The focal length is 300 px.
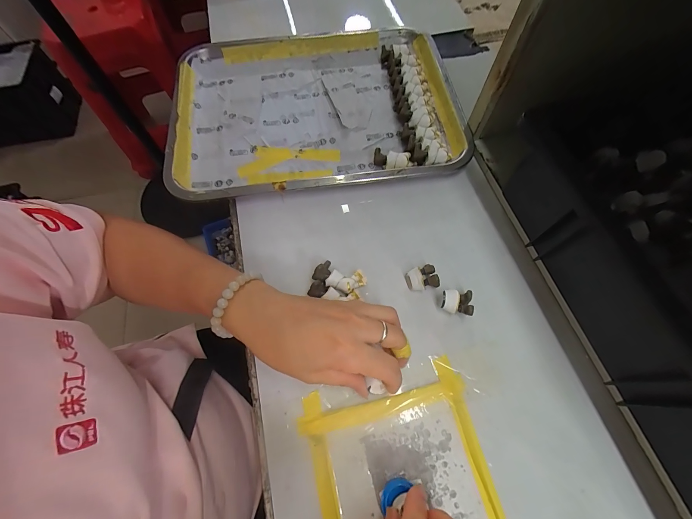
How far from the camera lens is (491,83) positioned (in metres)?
0.297

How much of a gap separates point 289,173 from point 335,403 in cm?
24.5

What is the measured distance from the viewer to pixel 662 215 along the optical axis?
28.9 cm

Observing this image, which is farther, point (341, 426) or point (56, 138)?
point (56, 138)

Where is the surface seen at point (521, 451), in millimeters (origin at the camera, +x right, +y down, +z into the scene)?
(142, 155, 240)

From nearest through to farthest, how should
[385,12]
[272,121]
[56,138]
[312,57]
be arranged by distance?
[272,121], [312,57], [385,12], [56,138]

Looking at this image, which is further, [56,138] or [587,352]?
[56,138]

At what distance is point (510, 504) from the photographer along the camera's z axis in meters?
0.227

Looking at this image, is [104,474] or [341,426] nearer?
[104,474]

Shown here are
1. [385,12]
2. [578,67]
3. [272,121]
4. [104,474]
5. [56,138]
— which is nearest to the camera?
[104,474]

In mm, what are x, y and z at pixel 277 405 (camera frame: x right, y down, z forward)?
(-59, 125, 255)

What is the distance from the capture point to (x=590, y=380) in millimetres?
260

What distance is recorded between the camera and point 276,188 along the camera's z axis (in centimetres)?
31.7

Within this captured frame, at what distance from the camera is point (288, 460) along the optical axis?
0.782 ft

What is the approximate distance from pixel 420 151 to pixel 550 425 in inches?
11.26

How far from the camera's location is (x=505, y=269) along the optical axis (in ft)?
0.994

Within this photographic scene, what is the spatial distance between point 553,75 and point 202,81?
0.421m

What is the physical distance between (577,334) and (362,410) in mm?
210

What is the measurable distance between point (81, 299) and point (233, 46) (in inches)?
14.59

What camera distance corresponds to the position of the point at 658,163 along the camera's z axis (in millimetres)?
298

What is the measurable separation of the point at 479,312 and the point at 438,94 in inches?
10.71

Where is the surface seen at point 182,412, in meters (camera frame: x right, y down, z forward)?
(-0.166, 0.156, 0.304)

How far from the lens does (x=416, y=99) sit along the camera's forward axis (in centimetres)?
36.8
